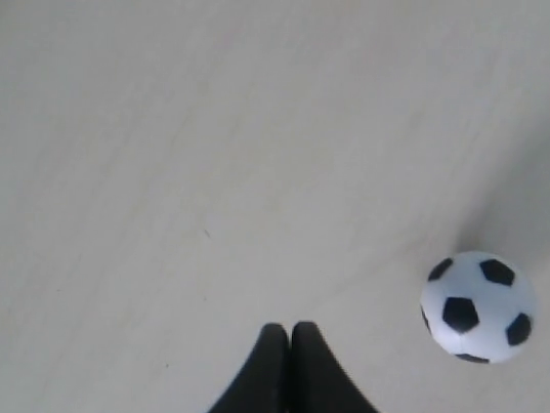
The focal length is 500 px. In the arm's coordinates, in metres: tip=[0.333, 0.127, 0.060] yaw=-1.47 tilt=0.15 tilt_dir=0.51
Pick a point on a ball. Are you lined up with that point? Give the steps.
Ball: at (477, 301)
Where the gripper would land: (300, 271)
Offset right in the image ≈ 0.055 m
Offset up in the image ≈ 0.003 m
Image right, in the arm's axes = (cos(yaw), sin(yaw)) = (cos(-1.47), sin(-1.47)) = (0.101, -0.995)
Image up, in the arm's axes = (-sin(yaw), cos(yaw)) = (0.995, 0.101)
Move = offset right × image right + offset up × image up = 0.055 × (0.101, -0.995) + 0.003 × (0.995, 0.101) = (0.009, -0.054) m
Target = tip + move = (0.333, 0.127) + (0.009, -0.054) = (0.342, 0.073) m
Distance to move = √(0.009² + (-0.054)²) = 0.055 m
Lined up (within 0.02 m)? 0.055 ≥ 0.02, so no
